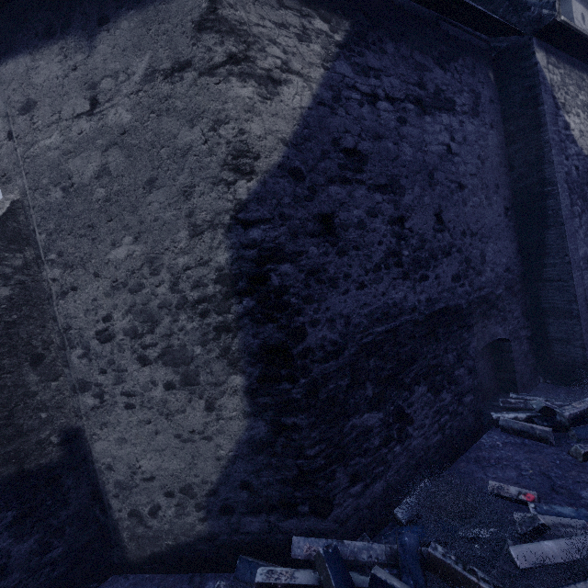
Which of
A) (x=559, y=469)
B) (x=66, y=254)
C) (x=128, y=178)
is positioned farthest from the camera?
(x=559, y=469)

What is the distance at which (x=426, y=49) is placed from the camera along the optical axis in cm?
489

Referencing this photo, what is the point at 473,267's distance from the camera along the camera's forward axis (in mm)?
5234

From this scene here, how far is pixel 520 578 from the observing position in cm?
276

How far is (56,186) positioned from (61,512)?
13.1 feet

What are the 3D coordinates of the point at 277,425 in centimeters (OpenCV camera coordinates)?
(-18, 149, 333)

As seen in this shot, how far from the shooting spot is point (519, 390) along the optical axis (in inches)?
234

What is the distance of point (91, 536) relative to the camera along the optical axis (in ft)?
12.5

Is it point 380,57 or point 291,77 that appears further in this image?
point 380,57

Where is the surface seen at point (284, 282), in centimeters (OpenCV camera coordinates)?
(-11, -13, 325)

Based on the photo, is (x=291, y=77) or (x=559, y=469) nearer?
(x=291, y=77)

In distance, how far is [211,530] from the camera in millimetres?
3590

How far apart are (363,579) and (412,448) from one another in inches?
67.4

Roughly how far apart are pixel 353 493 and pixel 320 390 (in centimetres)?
135

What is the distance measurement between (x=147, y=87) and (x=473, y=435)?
269 inches

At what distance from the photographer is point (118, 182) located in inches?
135

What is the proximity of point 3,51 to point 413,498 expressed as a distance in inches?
301

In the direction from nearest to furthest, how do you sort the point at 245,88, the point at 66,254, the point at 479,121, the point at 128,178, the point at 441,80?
the point at 245,88, the point at 128,178, the point at 66,254, the point at 441,80, the point at 479,121

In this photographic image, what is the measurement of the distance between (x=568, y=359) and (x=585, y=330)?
0.68 m

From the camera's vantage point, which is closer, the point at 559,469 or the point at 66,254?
the point at 66,254

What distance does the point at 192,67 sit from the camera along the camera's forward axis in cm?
317

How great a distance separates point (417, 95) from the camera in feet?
15.4

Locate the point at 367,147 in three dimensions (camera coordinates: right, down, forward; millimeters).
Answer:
(1018, -2017, 4047)
